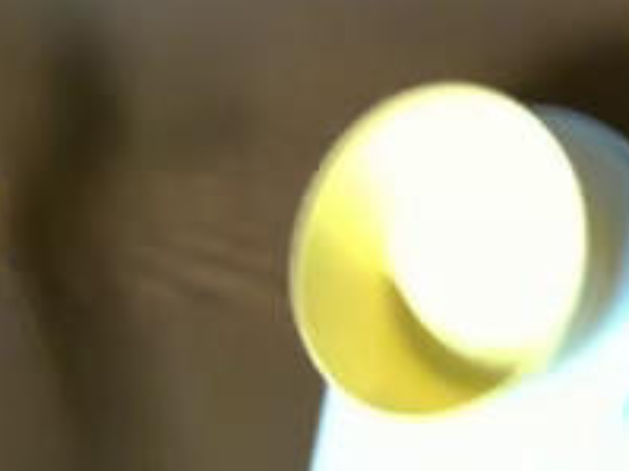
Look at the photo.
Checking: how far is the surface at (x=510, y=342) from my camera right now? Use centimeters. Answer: approximately 38.3 cm
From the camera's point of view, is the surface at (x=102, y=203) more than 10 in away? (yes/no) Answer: yes
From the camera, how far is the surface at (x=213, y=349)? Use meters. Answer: approximately 0.533 m
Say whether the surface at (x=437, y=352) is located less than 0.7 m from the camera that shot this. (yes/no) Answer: yes
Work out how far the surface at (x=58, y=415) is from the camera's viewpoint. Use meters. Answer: approximately 0.598 m
